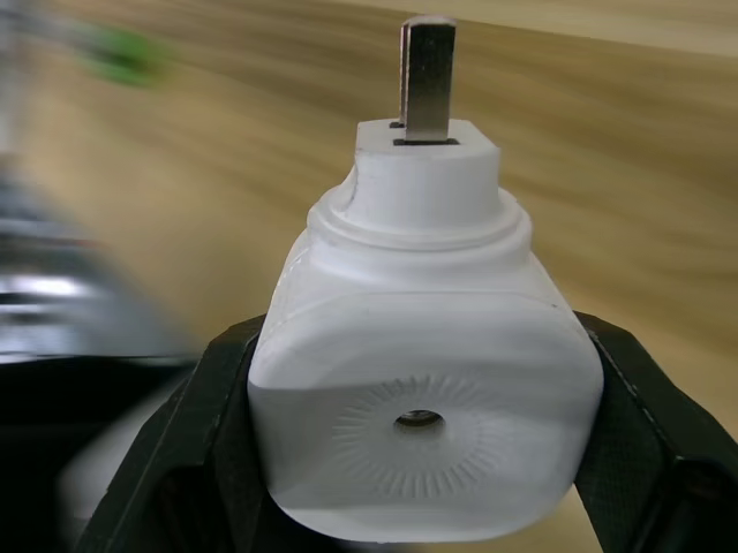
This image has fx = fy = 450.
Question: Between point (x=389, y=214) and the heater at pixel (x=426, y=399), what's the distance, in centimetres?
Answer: 2.9 centimetres.

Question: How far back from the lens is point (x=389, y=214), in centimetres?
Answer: 6.5 centimetres.

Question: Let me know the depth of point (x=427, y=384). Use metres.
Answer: 0.067 metres.

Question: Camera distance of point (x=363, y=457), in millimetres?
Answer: 76 millimetres.

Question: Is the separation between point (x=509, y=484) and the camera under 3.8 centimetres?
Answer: No.

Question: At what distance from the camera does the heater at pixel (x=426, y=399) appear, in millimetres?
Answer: 69 millimetres.

